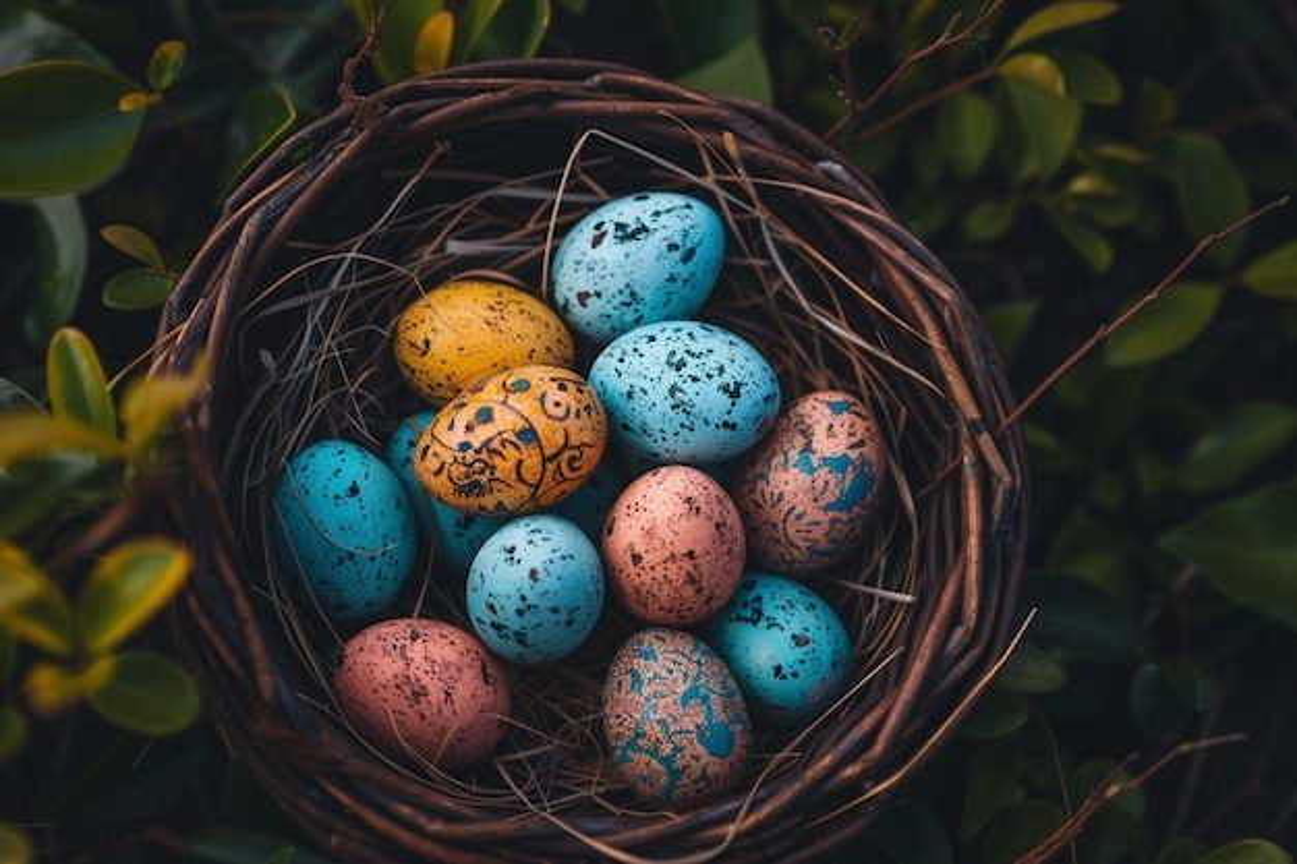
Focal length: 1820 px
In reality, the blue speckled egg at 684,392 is 4 centimetres wide.
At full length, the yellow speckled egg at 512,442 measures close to 6 centimetres.
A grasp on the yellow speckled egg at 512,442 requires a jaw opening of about 4 centimetres.
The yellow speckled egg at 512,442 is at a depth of 50 centimetres.
